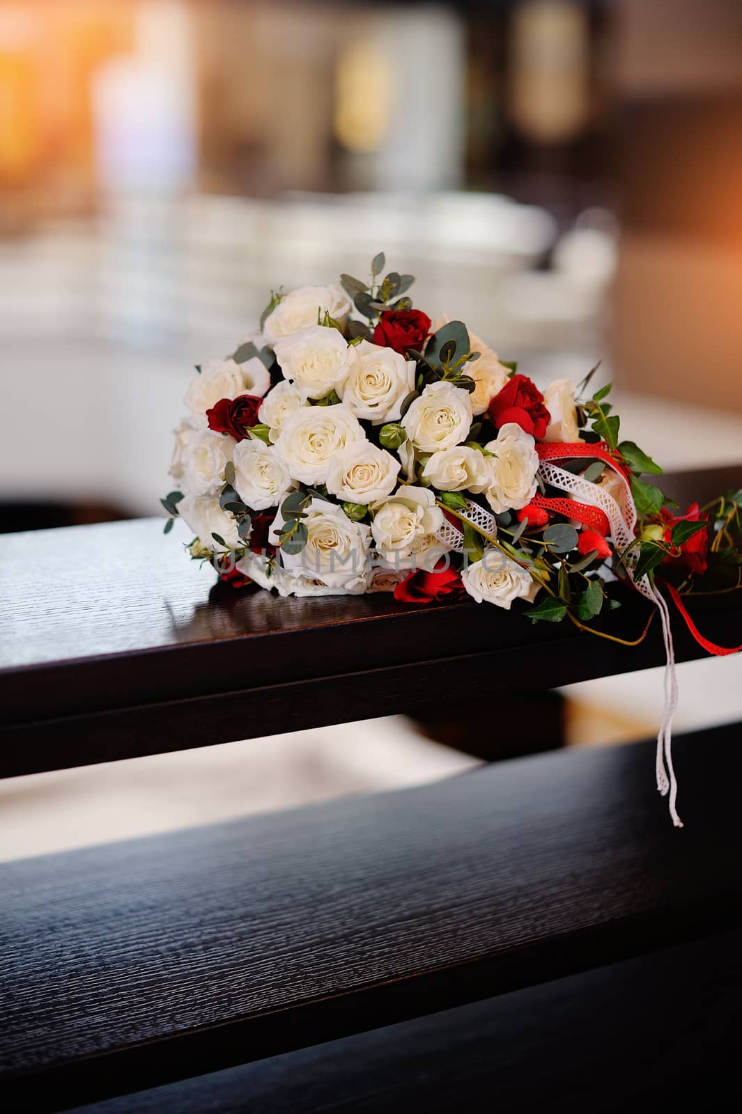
Q1. The white lace ribbon @ (643, 584) is how far from the camera (centimeters)? Roughly is fine.
A1. 117 cm

Q2. Along its longest axis, how long is the bridal bouquet (centimeters)? Roughly is fine.
A2. 37 cm

